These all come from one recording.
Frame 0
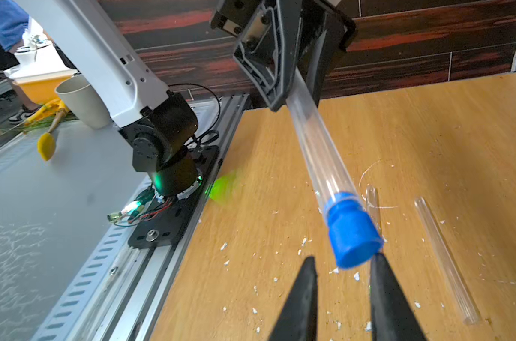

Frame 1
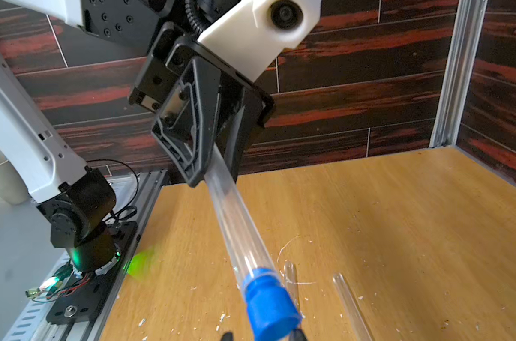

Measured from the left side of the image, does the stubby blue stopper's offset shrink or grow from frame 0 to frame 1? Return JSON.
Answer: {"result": "shrink"}
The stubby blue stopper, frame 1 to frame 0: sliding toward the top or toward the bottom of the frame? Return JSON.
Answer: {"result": "toward the top"}
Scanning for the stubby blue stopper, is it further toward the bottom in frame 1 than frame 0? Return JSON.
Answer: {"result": "yes"}
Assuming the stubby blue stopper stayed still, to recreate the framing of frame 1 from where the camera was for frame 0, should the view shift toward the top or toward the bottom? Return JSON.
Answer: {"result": "toward the top"}
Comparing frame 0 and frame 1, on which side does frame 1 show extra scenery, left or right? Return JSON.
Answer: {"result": "right"}
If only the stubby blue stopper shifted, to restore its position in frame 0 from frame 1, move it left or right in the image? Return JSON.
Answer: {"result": "right"}
